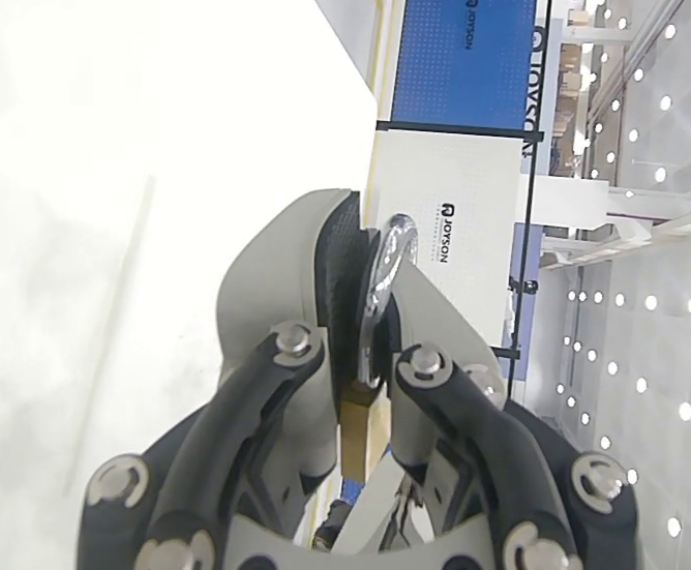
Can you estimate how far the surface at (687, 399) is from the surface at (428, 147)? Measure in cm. ~455.3 cm
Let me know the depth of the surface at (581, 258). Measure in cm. ~676.8 cm
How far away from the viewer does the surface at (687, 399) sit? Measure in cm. ~544.2 cm
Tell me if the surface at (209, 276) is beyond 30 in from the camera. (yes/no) No
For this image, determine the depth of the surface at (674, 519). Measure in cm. ~541.9 cm
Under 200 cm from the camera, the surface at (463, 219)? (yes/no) No
